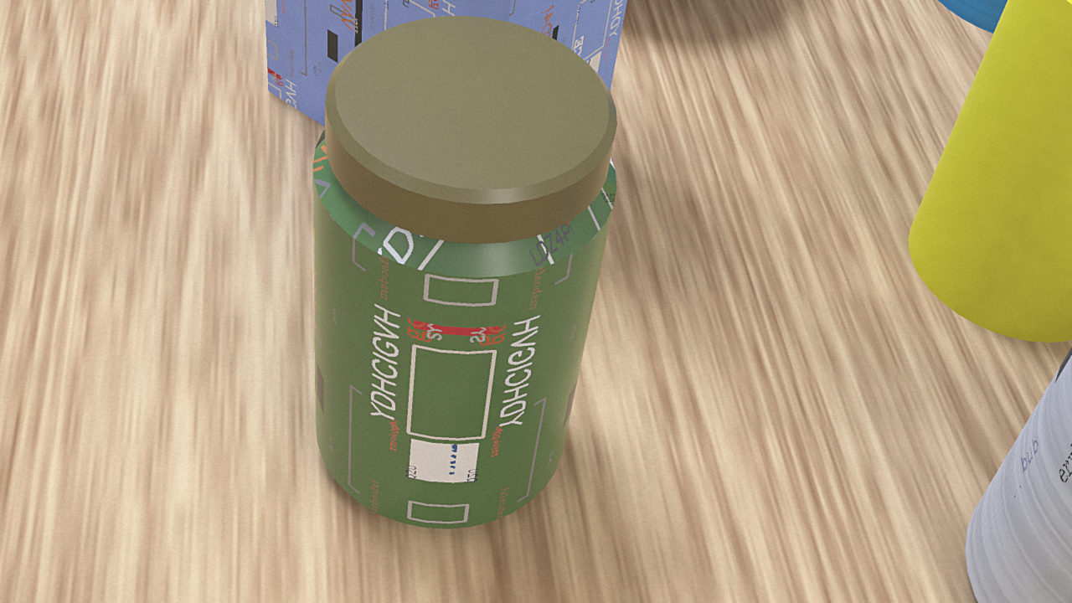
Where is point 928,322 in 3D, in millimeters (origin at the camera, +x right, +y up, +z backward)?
(122, -7, -425)

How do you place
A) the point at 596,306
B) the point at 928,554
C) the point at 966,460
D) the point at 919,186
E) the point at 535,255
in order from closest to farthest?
1. the point at 535,255
2. the point at 928,554
3. the point at 966,460
4. the point at 596,306
5. the point at 919,186

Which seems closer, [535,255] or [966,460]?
[535,255]

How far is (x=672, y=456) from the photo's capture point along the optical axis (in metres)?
0.38

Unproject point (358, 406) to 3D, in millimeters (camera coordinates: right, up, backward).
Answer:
(-42, -25, -322)

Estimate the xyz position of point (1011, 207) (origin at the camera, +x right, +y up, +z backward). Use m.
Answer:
(0.138, 0.027, -0.396)

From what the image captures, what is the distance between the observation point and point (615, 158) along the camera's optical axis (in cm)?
46.2

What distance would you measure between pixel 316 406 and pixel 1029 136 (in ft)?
0.69

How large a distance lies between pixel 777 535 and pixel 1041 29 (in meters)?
0.15

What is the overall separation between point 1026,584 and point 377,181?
0.18m

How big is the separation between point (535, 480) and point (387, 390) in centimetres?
5.7

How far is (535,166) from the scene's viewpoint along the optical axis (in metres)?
0.28

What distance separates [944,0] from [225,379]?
334 millimetres

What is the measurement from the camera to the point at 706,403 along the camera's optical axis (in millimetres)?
393

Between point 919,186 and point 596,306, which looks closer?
point 596,306

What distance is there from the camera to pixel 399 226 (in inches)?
10.92

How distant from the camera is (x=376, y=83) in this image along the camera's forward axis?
288 millimetres

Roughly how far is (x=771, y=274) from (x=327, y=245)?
181 millimetres

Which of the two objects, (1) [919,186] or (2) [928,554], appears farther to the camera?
(1) [919,186]

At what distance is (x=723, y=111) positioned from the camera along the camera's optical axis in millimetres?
487

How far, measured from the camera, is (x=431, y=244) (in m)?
0.28

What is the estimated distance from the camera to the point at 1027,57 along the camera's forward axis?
373 millimetres

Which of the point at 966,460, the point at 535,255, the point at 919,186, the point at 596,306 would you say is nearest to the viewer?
the point at 535,255
